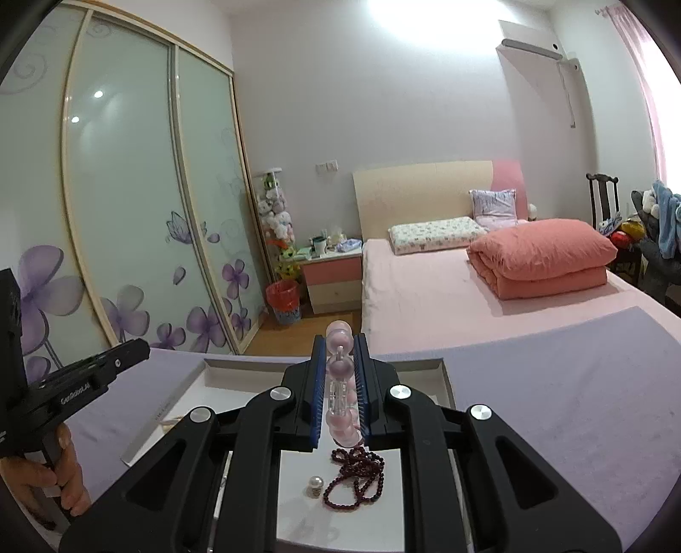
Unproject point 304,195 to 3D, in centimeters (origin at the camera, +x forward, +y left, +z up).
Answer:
(210.1, 29.2, 67.2)

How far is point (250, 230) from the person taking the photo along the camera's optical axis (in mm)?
2068

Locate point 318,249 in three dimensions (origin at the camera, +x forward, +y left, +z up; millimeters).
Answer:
(1991, 164, 209)

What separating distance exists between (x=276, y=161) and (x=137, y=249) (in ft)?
4.675

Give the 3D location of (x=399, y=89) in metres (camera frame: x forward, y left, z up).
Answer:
(1.706, -0.486, 1.522)

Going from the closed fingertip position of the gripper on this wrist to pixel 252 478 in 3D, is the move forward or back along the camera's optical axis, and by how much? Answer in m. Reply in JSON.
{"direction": "back", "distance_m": 0.085}

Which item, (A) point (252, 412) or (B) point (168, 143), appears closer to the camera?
(A) point (252, 412)

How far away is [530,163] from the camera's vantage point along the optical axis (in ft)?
5.674

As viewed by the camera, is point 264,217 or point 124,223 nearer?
point 124,223

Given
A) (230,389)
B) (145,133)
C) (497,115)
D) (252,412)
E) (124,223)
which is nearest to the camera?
(252,412)

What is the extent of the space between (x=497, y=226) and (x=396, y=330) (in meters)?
1.274

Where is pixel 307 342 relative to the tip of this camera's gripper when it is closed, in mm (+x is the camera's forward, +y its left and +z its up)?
(1587, 217, -406)

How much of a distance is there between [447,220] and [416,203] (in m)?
0.275

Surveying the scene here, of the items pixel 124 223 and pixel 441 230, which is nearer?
pixel 124 223

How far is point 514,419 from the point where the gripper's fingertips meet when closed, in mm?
212

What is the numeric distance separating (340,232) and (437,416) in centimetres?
208.5

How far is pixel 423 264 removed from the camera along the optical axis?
1.454 metres

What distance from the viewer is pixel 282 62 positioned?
5.569ft

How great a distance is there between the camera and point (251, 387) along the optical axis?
12.22 inches

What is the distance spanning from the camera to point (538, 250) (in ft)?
2.752

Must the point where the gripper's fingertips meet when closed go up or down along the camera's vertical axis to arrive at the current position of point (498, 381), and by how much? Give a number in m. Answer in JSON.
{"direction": "down", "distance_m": 0.084}

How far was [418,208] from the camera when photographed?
6.448 feet

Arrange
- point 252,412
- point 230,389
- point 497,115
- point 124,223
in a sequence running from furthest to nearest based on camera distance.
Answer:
point 497,115 → point 124,223 → point 230,389 → point 252,412

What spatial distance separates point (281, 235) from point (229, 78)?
5.193 feet

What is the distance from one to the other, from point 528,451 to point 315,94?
235.3cm

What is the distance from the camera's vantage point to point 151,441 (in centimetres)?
20.1

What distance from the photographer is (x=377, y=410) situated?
0.073 meters
